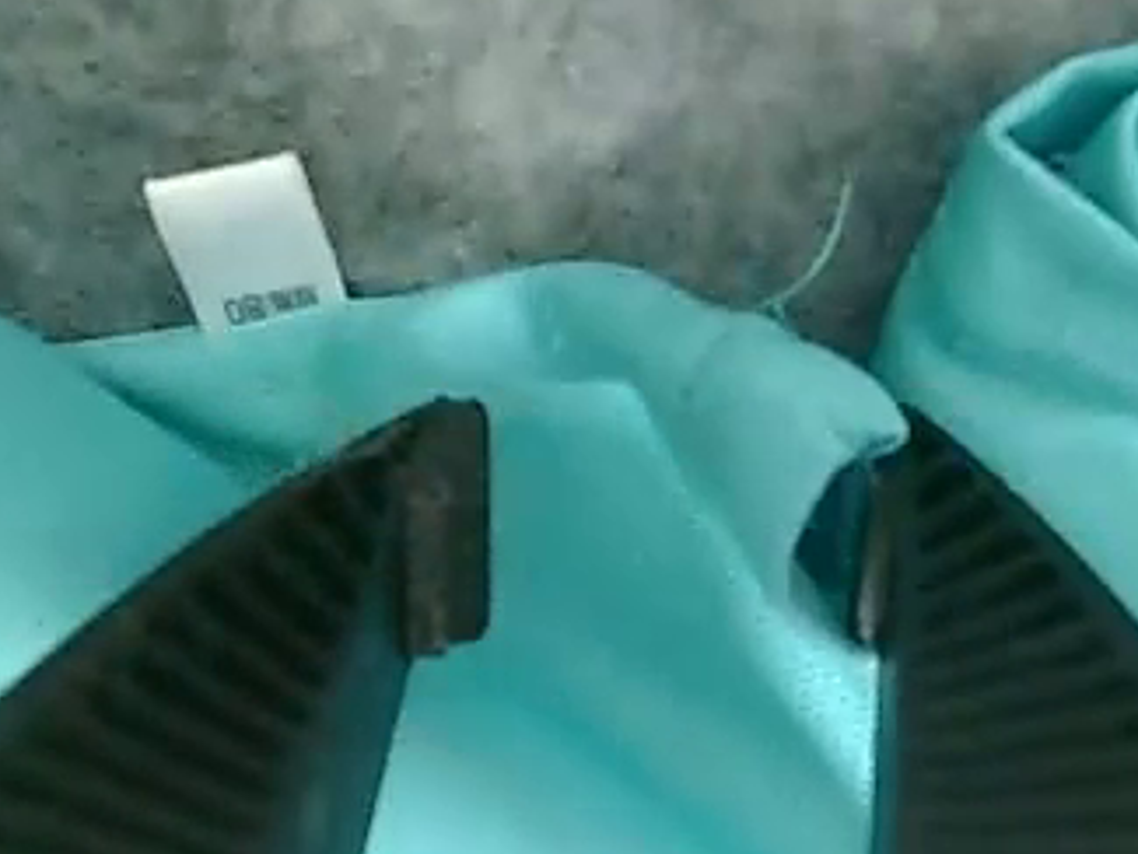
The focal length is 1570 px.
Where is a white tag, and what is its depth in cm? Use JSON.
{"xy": [246, 236], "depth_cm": 13.6}
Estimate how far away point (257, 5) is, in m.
0.123
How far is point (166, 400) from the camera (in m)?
0.141
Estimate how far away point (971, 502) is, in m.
0.115
